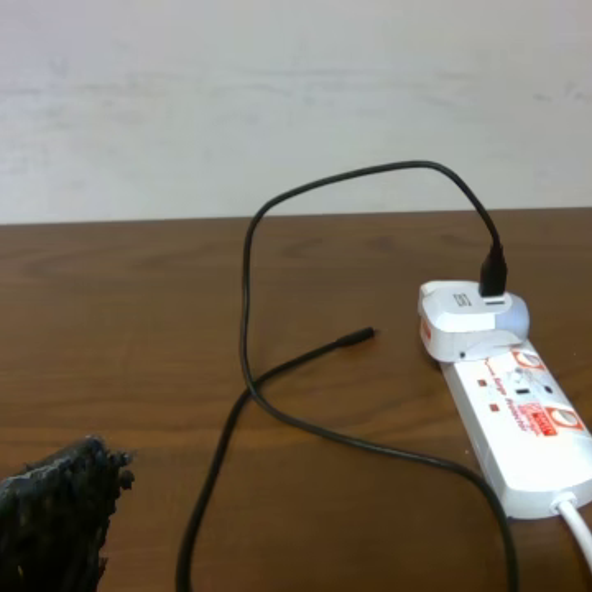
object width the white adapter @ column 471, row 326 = 0.072 m.
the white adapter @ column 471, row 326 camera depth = 0.344 m.
